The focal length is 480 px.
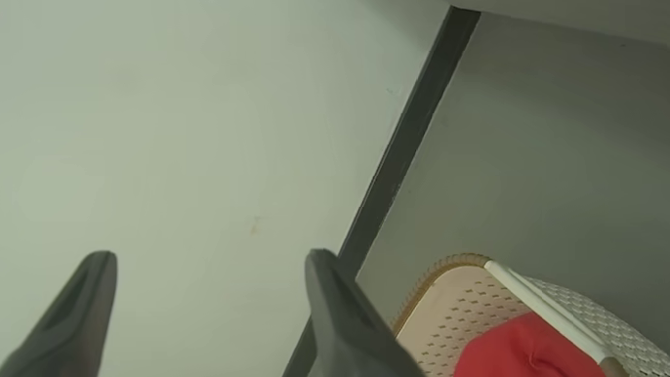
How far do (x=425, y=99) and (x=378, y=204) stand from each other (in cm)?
16.5

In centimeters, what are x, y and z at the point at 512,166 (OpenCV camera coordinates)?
(20.1, -2.3, 60.8)

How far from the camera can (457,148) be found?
682 millimetres

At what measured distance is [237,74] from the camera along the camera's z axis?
602 mm

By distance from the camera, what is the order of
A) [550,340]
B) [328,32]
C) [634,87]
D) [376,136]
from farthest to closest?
[376,136]
[328,32]
[634,87]
[550,340]

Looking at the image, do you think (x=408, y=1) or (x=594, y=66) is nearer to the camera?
(x=594, y=66)

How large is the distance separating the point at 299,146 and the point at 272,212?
10.5 cm

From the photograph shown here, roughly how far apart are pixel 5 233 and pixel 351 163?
49.6 cm

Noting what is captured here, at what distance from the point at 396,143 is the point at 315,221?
162mm

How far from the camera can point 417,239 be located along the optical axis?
2.338 feet

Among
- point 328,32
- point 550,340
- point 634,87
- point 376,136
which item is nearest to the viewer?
point 550,340

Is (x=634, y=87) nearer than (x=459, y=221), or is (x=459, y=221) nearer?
(x=634, y=87)

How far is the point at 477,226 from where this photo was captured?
63.4 cm

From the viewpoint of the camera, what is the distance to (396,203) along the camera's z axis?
767 mm

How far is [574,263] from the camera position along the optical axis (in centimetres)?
52.2

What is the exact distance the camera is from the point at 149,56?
54.9 centimetres

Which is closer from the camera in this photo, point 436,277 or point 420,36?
point 436,277

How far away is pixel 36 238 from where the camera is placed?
0.58 meters

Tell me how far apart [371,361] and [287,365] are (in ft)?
2.78

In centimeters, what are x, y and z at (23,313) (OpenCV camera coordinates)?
(-45.7, 18.0, 61.4)

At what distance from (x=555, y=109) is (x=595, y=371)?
0.28m

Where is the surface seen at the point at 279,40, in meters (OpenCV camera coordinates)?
(-0.068, -0.180, 0.606)

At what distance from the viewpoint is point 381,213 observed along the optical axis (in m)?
0.78
